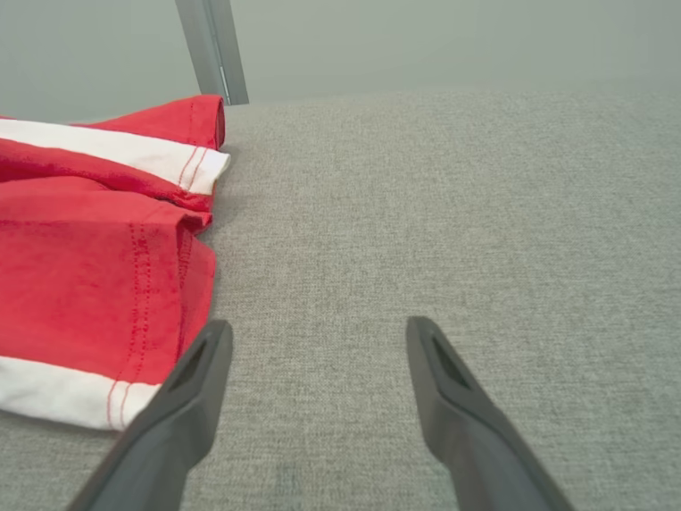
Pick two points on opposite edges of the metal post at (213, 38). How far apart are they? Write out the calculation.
True size ≈ 7.4 cm
Edges: (186, 44), (235, 35)
Size in pixels = √((235 - 186)² + (44 - 35)²) = 50 px
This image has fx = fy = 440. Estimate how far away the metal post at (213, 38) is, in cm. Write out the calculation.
Distance = focal length × true size / size in pixels = 440 × 7.4 / 50 = 65.1 cm
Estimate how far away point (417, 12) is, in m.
0.604
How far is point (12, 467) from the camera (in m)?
0.149
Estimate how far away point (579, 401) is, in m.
0.144
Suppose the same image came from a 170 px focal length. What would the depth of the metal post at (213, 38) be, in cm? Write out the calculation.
Distance = focal length × true size / size in pixels = 170 × 7.4 / 50 = 25.2 cm
